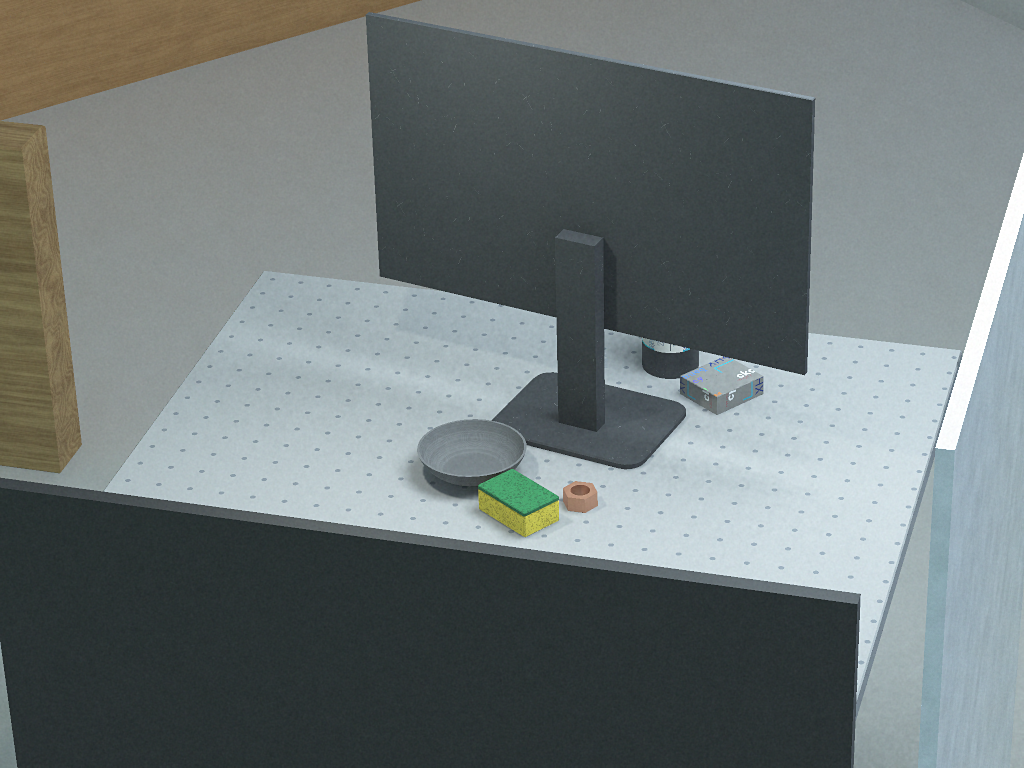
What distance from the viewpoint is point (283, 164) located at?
656.2 cm

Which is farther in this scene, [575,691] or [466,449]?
[466,449]

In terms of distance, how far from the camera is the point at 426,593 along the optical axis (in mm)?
3352

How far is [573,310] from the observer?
3.791 metres

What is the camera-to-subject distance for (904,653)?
16.216ft

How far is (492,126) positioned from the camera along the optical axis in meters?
3.750

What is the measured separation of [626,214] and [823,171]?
2813 millimetres

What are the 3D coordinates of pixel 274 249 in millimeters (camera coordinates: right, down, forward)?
(-491, -278, 6221)

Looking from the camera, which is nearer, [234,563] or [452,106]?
[234,563]

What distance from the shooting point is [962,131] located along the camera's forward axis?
662.0 centimetres

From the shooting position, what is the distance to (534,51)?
366.7 centimetres

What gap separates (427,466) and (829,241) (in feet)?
8.465

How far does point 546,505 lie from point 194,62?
3.550 metres

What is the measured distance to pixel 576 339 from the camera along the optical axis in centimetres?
381.1

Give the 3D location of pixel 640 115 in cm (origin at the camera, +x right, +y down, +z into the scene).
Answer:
(15.5, -32.5, 363.8)

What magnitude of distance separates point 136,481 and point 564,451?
0.544 meters

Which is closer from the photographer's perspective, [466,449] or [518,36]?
[466,449]
